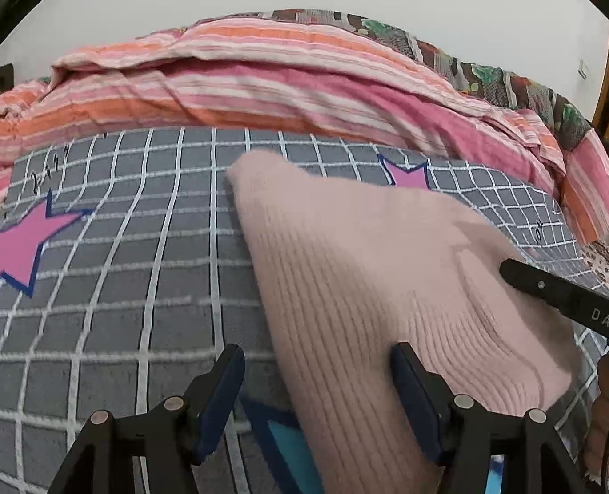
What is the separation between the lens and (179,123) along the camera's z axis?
33.0 cm

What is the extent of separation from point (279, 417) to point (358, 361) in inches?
1.75

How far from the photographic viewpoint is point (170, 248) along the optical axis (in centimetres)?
19.1

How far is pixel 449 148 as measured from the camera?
1.275ft

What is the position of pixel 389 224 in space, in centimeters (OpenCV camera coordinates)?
(6.2, -1.7, 19.4)

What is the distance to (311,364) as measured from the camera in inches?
4.10

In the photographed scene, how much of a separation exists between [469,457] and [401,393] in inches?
1.69

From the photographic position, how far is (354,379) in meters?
0.10

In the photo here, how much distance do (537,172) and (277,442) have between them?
0.65m

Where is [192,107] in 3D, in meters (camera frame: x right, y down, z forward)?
(-0.154, -0.197, 0.321)

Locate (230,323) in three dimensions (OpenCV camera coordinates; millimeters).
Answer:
(-41, 42, 143)

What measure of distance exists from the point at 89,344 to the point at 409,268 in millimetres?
193

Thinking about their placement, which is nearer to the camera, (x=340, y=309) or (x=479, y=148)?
(x=340, y=309)

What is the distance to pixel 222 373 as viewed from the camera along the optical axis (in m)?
0.09

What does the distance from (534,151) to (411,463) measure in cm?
64.0

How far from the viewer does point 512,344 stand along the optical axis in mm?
111

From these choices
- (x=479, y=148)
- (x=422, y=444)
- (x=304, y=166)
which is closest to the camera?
(x=422, y=444)

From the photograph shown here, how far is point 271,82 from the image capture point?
327 mm

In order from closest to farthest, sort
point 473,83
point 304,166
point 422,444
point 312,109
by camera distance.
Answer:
1. point 422,444
2. point 304,166
3. point 312,109
4. point 473,83

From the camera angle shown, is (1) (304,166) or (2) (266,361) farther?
(1) (304,166)

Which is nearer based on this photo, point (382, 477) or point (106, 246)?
point (382, 477)

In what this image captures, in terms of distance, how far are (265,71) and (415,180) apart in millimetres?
257

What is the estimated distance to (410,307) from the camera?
0.13 metres
